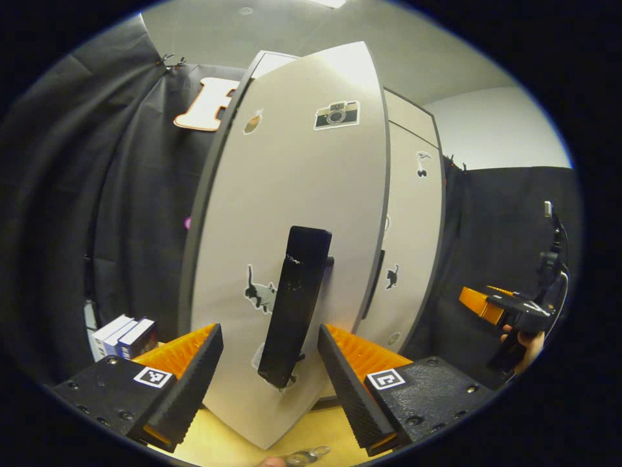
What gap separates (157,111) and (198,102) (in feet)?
0.53

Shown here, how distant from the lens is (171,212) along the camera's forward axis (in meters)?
0.54

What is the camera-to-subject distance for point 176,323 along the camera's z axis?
0.56 metres

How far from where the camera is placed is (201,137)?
0.53m

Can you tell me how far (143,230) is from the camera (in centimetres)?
50.1

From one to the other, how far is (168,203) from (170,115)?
37.4cm

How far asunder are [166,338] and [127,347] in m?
0.38

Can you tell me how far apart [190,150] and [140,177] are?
198 mm

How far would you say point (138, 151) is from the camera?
17.97 inches

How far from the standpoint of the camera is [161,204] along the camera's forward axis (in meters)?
0.52

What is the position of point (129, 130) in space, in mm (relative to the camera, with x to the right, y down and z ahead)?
(-583, -410, 407)

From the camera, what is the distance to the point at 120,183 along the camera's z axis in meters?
0.44

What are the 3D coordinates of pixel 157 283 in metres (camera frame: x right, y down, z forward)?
(-0.501, 0.193, 0.531)

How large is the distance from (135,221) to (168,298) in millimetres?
320

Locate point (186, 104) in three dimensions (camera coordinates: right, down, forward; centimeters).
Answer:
(-40.9, -52.9, 49.7)

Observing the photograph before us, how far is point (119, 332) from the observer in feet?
0.90

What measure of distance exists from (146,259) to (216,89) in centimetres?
73.0

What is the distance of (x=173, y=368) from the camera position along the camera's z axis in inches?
2.44
